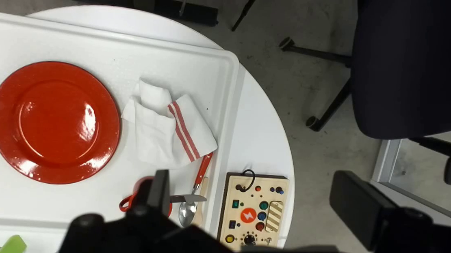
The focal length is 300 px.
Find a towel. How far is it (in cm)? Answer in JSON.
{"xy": [173, 135], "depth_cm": 59.9}
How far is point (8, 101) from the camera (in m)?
0.59
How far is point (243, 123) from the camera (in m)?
0.68
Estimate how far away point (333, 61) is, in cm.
138.1
